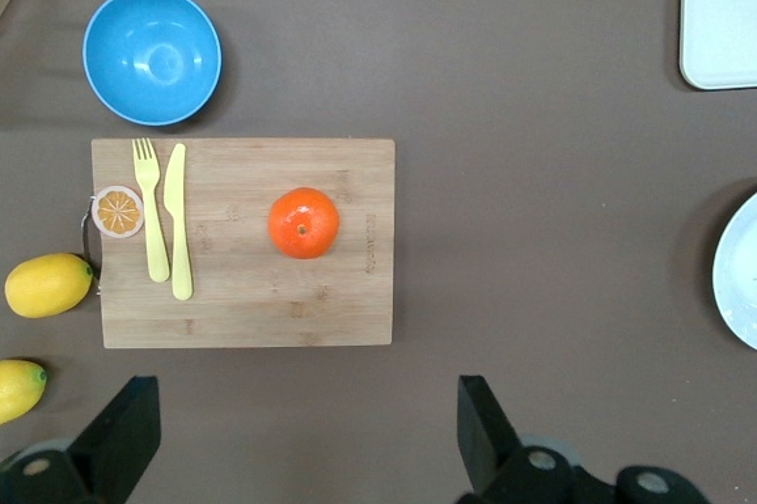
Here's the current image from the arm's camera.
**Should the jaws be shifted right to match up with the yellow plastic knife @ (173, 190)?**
no

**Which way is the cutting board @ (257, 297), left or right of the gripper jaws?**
left

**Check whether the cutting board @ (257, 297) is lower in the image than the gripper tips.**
no

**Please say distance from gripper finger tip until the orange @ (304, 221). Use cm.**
approx. 34.9 centimetres

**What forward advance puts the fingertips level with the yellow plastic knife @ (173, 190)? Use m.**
approx. 0.391 metres

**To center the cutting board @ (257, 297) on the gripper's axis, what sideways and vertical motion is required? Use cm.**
left: 8.7 centimetres, down: 9.0 centimetres

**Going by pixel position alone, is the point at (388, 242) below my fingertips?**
no

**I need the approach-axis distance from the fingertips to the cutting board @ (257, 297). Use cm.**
approx. 40.6 centimetres

